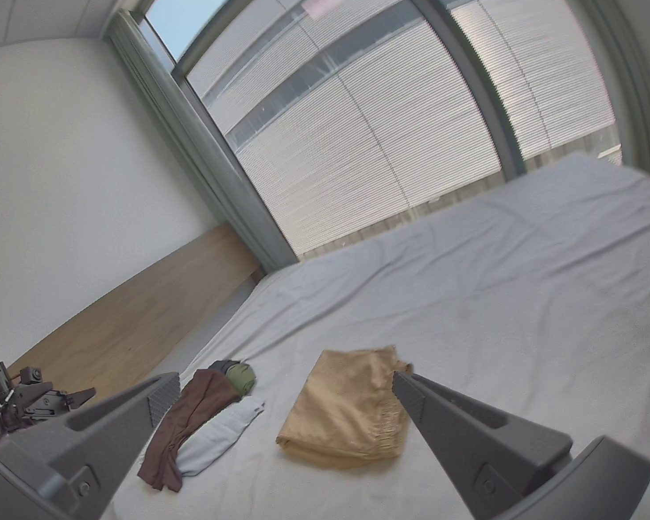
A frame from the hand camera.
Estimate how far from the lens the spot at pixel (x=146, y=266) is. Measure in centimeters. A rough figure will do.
96

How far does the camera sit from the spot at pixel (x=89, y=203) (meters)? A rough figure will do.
0.76

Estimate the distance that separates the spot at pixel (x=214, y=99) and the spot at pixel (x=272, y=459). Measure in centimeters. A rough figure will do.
182

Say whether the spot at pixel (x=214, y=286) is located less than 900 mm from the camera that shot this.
No.

